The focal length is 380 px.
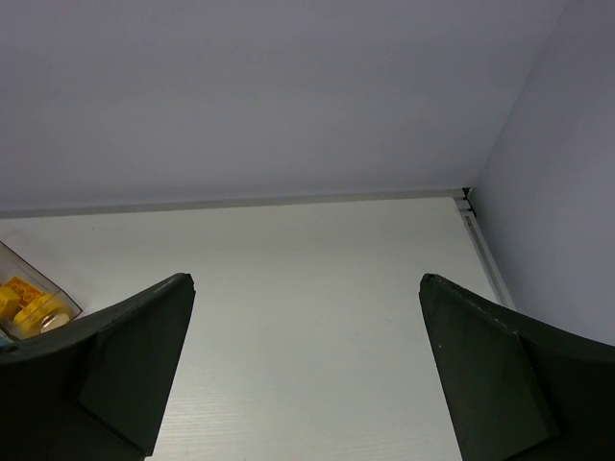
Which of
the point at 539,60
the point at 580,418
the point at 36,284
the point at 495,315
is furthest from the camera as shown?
the point at 36,284

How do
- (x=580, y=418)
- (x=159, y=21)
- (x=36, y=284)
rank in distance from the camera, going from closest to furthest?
(x=580, y=418)
(x=159, y=21)
(x=36, y=284)

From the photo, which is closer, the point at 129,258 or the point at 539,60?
the point at 539,60

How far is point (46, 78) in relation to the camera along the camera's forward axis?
0.514 m

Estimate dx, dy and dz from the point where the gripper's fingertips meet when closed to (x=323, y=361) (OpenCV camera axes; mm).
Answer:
(26, 163, 374)

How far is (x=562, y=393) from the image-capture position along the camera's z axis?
0.065 meters

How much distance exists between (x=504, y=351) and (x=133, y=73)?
571 millimetres

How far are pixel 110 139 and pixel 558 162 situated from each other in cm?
66.2

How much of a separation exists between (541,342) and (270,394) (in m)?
0.472

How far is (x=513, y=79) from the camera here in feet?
1.850

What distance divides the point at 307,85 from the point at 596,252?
0.433 metres

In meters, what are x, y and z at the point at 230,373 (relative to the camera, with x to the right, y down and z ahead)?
(-0.101, 0.196, 0.513)

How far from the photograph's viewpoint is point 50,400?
0.070m

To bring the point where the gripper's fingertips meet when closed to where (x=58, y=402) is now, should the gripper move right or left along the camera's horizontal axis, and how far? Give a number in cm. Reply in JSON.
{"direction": "left", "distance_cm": 4.7}

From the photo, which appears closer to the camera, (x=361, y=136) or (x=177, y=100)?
(x=177, y=100)

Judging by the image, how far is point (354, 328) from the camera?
553 mm

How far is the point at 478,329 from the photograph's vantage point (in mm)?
97

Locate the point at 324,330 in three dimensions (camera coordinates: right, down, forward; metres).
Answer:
(0.029, 0.148, 0.552)

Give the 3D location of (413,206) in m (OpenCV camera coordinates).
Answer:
(0.203, -0.041, 0.704)

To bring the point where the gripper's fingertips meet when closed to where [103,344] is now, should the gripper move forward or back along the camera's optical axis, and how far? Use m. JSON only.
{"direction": "back", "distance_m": 0.062}

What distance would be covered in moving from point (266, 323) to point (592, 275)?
43.0cm

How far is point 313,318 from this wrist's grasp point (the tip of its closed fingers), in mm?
430

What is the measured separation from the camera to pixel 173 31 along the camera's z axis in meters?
0.478

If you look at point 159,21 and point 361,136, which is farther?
point 361,136

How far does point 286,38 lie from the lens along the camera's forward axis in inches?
19.53

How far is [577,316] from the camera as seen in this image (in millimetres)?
488

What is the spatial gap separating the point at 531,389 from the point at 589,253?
0.496m
